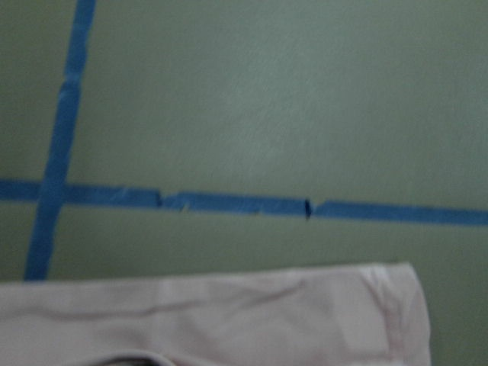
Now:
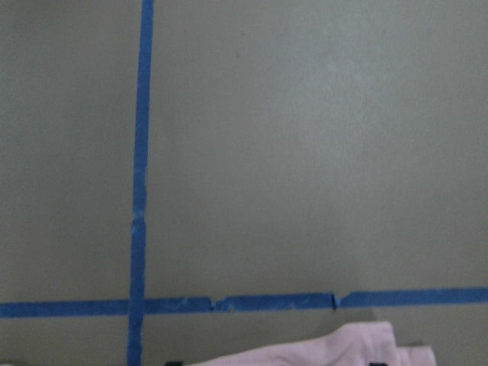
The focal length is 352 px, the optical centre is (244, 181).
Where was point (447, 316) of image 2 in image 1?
[423, 235]
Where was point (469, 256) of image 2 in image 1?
[441, 178]
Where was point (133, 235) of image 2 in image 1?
[58, 104]
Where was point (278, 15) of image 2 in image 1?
out of view
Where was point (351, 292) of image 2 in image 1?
[327, 200]
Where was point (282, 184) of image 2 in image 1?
[255, 79]
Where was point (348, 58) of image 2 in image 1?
out of view
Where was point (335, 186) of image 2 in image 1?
[313, 91]
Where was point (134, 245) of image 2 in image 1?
[59, 116]
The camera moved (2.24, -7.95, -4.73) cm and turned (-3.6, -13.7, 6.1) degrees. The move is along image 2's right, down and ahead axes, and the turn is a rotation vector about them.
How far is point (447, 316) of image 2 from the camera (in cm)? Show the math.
Same point in image 1: (423, 235)
Lens distortion: small
With the camera's turn undone = (423, 235) rotated by (3.6, 13.7, -6.1) degrees = (549, 192)
Disparity in y = 192 - 316 = -124 px
Pixels from centre = 192 - 181 = 11 px
Depth = (focal length * move down - pixels from centre * move ahead) / disparity = (352 * (-7.95) - 11 * (-4.73)) / (-124) = (-2798.4 - (-52.03)) / (-124) = -2746.37 / (-124) = 22.1 cm
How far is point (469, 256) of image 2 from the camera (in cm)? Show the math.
Same point in image 1: (441, 178)
Lens distortion: small
With the camera's turn undone = (441, 178) rotated by (3.6, 13.7, -6.1) degrees = (570, 123)
Disparity in y = 123 - 256 = -133 px
Pixels from centre = 123 - 181 = -58 px
Depth = (focal length * move down - pixels from centre * move ahead) / disparity = (352 * (-7.95) - (-58) * (-4.73)) / (-133) = (-2798.4 - 274.34) / (-133) = -3072.74 / (-133) = 23.1 cm
